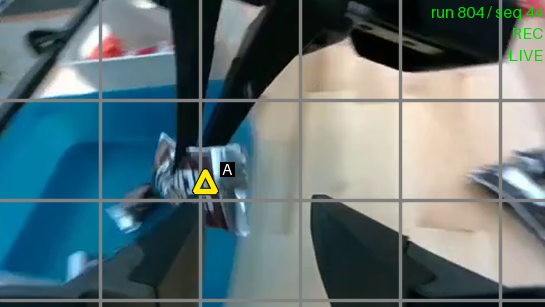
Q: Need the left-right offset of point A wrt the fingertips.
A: 1.8 centimeters to the left
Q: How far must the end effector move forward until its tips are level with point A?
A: Approximately 2.3 centimeters
